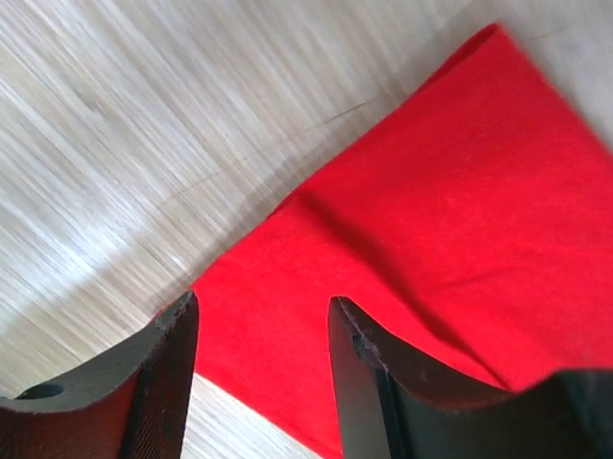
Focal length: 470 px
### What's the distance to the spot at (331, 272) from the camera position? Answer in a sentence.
The spot at (331, 272) sits 8.0 inches from the camera.

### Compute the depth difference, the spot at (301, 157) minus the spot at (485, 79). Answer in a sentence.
The additional distance from the camera to the spot at (301, 157), beyond the spot at (485, 79), is 1.3 inches.

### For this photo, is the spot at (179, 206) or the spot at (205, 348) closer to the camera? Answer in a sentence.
Of the spot at (179, 206) and the spot at (205, 348), nearest the camera position is the spot at (179, 206).

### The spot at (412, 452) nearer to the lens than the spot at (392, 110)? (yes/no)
Yes.

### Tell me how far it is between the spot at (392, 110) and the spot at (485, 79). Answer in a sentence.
The vector from the spot at (392, 110) to the spot at (485, 79) has a length of 1.3 inches.

